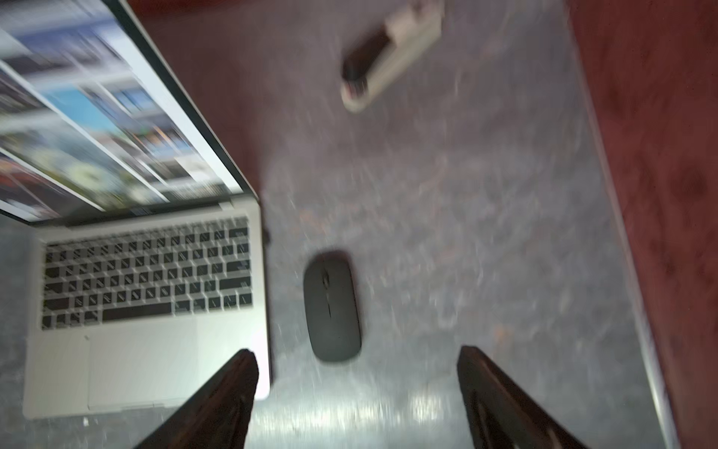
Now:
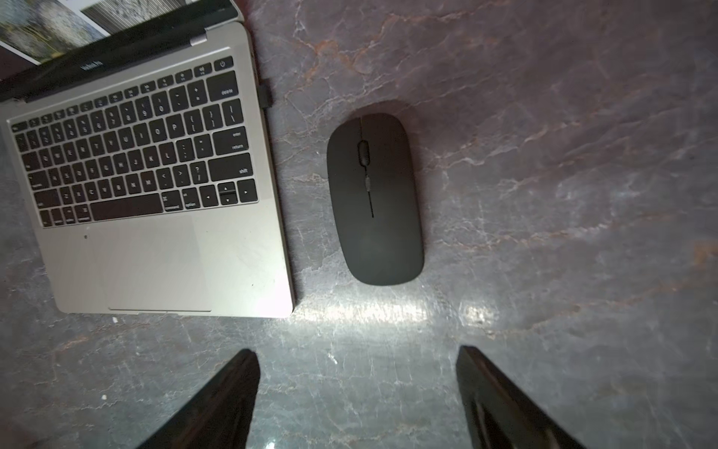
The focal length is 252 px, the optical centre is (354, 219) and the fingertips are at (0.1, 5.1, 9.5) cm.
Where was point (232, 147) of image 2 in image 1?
[239, 272]
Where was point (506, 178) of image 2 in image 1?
[404, 292]
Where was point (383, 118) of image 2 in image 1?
[337, 256]
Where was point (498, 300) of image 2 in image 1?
[407, 370]
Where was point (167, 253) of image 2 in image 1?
[167, 349]
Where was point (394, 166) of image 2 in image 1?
[343, 283]
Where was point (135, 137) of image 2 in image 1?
[163, 260]
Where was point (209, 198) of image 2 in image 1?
[215, 305]
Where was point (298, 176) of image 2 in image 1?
[282, 288]
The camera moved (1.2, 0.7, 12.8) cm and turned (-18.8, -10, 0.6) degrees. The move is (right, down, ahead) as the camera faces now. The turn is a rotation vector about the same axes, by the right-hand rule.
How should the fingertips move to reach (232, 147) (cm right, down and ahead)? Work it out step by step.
Same point in image 1: (239, 272)
Lens distortion: small
With the camera's turn undone = (239, 272) rotated by (18.8, 10, -0.6) degrees = (290, 188)
Disparity in x = 290 - 232 = 58 px
Pixels from centre = 290 - 354 = -64 px
Depth = (focal length × move right - pixels from centre × move ahead) / disparity = (252 × 1.2 - (-64) × 12.8) / 58 = (302.4 - (-819.2)) / 58 = 1121.6 / 58 = 19.3 cm
Right of the camera ≈ -9.4 cm
Down from the camera ≈ -5.1 cm
Offset = (right, down, depth) - fingertips = (-9.4, -5.1, 19.3) - (0.1, 5.1, 9.5) = (-9.5, -10.2, 9.8) cm
Would closing now pinch that exact spot? no
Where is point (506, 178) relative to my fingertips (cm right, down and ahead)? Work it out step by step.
Same point in image 1: (404, 292)
Lens distortion: small
With the camera's turn undone = (404, 292) rotated by (18.8, 10, -0.6) degrees = (450, 208)
Disparity in x = 450 - 506 = -56 px
Pixels from centre = 450 - 354 = 96 px
Depth = (focal length × move right - pixels from centre × move ahead) / disparity = (252 × 1.2 - 96 × 12.8) / (-56) = (302.4 - 1228.8) / (-56) = -926.4 / (-56) = 16.5 cm
Right of the camera ≈ 9.9 cm
Down from the camera ≈ -2.5 cm
Offset = (right, down, depth) - fingertips = (9.9, -2.5, 16.5) - (0.1, 5.1, 9.5) = (9.8, -7.6, 7.0) cm
Would closing now pinch that exact spot? no
